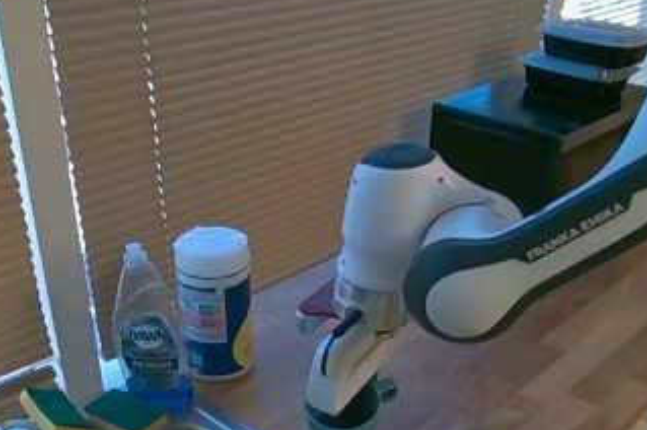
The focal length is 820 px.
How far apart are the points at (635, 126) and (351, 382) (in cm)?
35.9
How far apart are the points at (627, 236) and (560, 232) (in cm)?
5.2
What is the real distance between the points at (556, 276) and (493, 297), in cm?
5.3
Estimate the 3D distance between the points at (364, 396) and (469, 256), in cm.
28.7
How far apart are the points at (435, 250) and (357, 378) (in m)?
0.204
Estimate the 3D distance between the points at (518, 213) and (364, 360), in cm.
21.3
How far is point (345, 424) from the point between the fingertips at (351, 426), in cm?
1.1
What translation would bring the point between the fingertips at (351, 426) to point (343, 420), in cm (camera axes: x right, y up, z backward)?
-1.0, 0.8, 1.0
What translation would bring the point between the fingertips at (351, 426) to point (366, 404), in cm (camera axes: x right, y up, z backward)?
1.4, 2.9, 2.3
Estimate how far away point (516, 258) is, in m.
0.672
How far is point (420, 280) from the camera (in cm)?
70.6
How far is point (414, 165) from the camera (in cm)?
75.1
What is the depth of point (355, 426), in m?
0.953
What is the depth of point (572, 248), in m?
0.661
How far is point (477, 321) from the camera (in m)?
0.698
